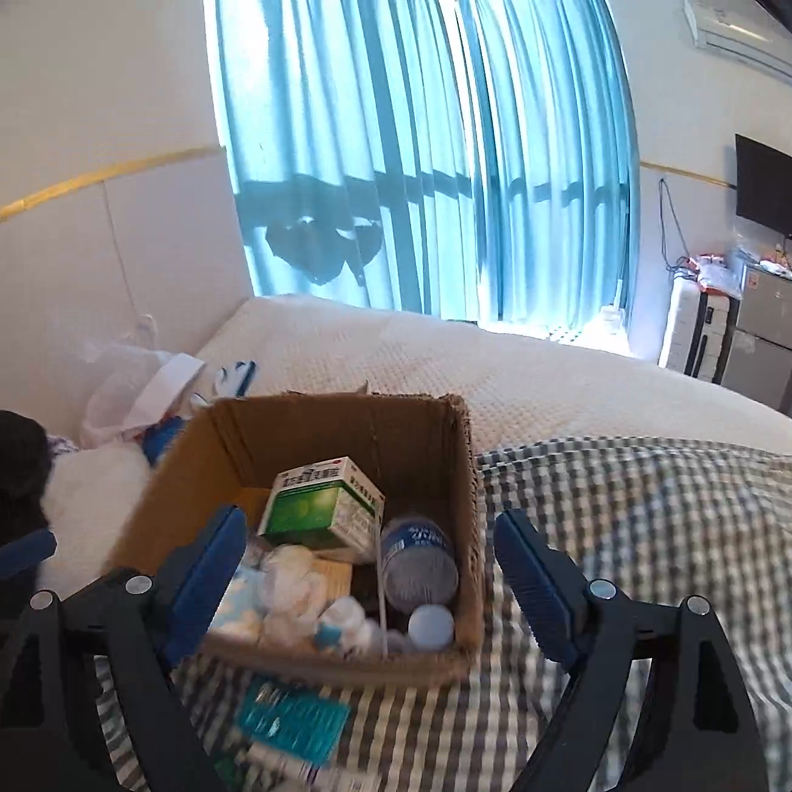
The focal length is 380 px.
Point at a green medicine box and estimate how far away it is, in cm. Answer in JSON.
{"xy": [322, 500], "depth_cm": 31.8}
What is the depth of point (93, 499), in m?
0.401
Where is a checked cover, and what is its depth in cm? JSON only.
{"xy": [645, 549], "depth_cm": 25.3}
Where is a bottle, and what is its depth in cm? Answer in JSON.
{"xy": [420, 561], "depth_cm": 27.3}
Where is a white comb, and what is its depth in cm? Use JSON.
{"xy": [383, 601], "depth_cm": 27.1}
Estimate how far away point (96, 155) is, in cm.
49.0
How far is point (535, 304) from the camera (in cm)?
208.3
